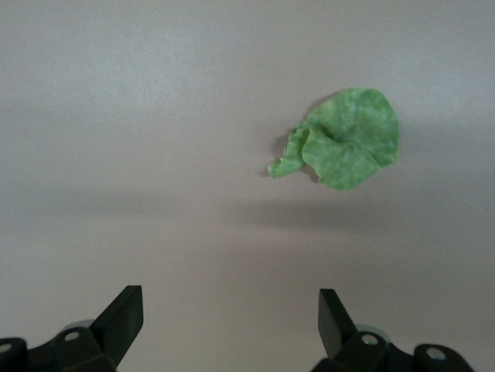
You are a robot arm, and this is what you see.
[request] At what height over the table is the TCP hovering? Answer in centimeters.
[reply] The drop is 20 cm.
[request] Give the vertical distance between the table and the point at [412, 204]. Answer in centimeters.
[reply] Its height is 0 cm.
